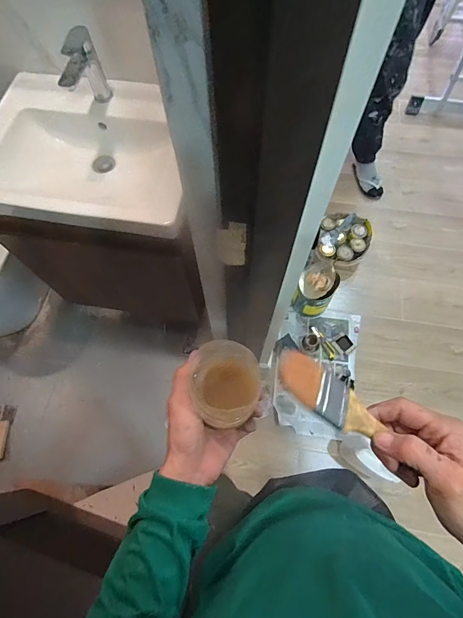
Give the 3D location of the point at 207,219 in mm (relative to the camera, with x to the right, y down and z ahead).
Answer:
(-34, -129, 490)

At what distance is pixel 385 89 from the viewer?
59.17 inches

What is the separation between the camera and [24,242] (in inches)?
43.58

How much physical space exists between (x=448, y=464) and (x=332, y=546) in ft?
0.546

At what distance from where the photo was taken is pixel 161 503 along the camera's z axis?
339mm

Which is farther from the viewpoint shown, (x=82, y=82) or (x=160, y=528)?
(x=82, y=82)

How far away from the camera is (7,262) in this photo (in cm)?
145.3

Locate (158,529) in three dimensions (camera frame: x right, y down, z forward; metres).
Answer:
(-0.070, 0.213, 0.331)

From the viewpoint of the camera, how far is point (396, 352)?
153.7cm

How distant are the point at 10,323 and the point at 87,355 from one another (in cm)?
40.4

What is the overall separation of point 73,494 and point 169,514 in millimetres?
1314

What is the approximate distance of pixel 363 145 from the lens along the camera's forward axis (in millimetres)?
1788

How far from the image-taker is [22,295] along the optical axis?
1.607 metres

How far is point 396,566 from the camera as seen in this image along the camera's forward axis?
34.6 cm

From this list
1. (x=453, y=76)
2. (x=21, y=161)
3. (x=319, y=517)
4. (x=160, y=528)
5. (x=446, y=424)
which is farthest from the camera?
(x=453, y=76)

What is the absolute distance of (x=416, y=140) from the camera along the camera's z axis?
212.6 cm

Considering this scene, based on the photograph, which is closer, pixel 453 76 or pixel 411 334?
pixel 411 334

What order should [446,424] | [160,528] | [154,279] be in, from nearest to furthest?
[446,424]
[160,528]
[154,279]

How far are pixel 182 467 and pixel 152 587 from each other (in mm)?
104

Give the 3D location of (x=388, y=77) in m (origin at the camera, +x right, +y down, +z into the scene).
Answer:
(0.666, -0.982, 1.456)

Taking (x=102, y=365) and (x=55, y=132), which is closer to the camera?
(x=55, y=132)

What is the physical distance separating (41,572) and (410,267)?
1.841 metres

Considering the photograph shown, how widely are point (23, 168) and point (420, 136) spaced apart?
221.4 centimetres
